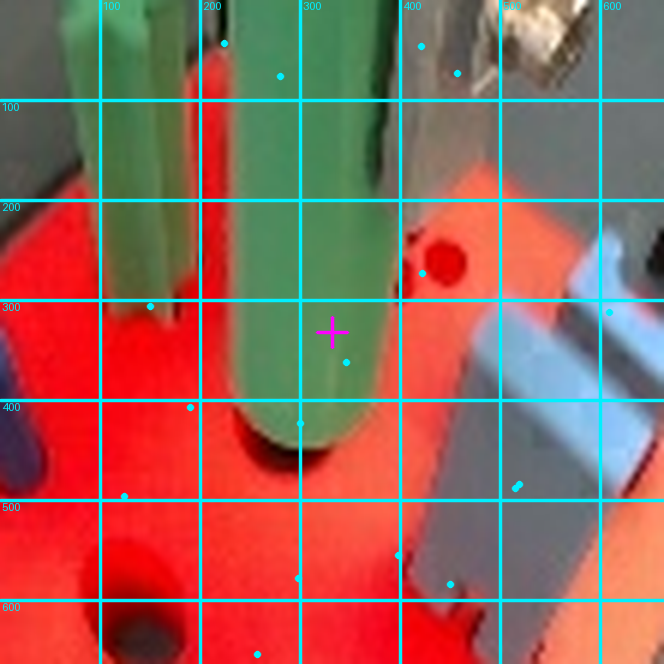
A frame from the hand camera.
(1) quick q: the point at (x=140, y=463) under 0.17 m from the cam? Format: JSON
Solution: {"result": false}
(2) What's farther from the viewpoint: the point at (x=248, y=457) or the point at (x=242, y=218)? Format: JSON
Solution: {"result": "point at (x=248, y=457)"}
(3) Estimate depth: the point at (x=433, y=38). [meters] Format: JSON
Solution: {"result_m": 0.12}
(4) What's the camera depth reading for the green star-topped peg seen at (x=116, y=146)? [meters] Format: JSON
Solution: {"result_m": 0.28}
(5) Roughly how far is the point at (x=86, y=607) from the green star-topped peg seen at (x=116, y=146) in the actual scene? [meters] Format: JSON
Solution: {"result_m": 0.11}
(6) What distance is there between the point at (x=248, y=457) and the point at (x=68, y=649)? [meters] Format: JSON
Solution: {"result_m": 0.07}
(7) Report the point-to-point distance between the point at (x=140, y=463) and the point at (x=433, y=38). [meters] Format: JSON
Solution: {"result_m": 0.21}
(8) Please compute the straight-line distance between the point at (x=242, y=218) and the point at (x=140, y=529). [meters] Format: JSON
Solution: {"result_m": 0.15}
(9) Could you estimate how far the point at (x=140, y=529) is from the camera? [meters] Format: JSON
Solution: {"result_m": 0.29}
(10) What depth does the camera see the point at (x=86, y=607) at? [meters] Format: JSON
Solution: {"result_m": 0.29}
